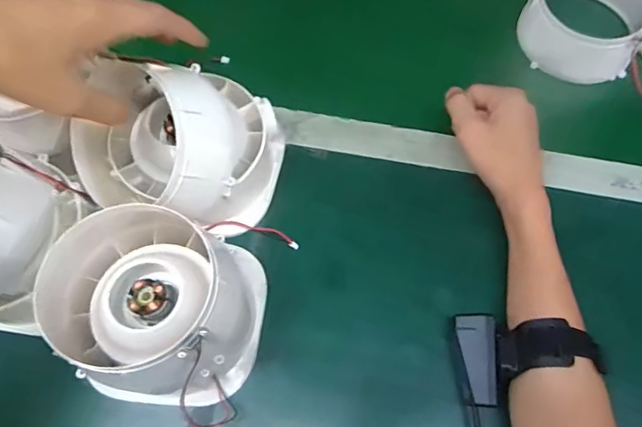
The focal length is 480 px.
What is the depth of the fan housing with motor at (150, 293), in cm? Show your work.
Edges: (33, 305), (265, 305)
True size ≈ 17.3 cm
Apparent size = 265 - 33 = 232 px
Depth = focal length · true size / apparent size = 480 · 17.3 / 232 = 35.8 cm
